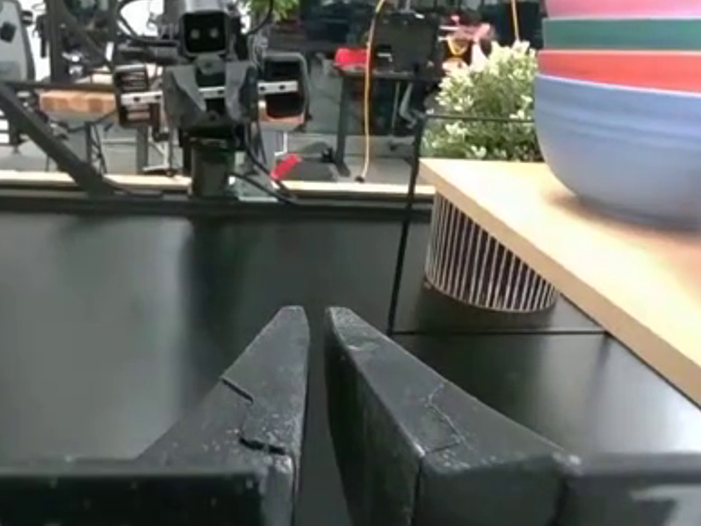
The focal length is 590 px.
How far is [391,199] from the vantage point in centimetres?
90.1

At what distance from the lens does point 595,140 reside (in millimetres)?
310

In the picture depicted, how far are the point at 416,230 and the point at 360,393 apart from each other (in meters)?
0.72

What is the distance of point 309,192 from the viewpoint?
860mm

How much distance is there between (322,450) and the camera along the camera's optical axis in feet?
1.22

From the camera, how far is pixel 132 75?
0.53m

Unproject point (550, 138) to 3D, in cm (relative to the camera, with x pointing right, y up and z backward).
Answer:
(10.6, 6.7, -33.3)

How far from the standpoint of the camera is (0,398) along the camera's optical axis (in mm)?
375

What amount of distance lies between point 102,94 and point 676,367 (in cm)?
232.2

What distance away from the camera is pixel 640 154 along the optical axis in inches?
11.87

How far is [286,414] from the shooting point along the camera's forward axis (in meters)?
0.07

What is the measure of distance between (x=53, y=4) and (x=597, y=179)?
10.193ft

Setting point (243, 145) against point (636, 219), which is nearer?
point (636, 219)

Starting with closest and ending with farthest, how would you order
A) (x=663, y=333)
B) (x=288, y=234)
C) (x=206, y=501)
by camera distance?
(x=206, y=501)
(x=663, y=333)
(x=288, y=234)

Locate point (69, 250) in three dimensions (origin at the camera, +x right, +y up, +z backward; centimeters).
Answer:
(-31.2, 1.4, -62.2)

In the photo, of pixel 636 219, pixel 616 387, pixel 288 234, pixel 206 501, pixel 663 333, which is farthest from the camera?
pixel 288 234

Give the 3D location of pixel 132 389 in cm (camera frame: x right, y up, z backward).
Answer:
(-15.4, -8.9, -40.2)

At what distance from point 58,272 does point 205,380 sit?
250mm

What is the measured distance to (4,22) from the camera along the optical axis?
2.36 meters

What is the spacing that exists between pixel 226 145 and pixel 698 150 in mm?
546

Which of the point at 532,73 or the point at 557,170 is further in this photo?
the point at 532,73

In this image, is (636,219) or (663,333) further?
(636,219)

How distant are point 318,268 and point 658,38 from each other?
417mm
